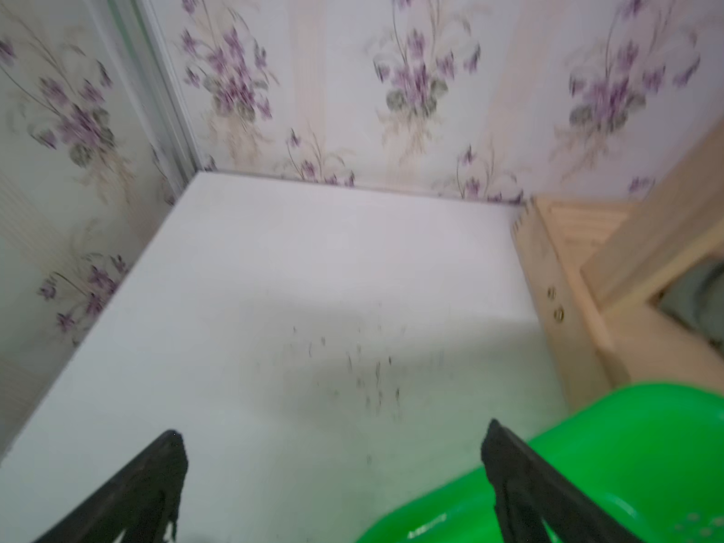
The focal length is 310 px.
Question: What distance along the pointing axis separates the jaws from the green basket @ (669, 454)? [centimeters] Digits only.
Answer: 5.2

Question: Where does the green basket sit laterally compared with the fingertips? [centimeters]
Answer: right by 19.4

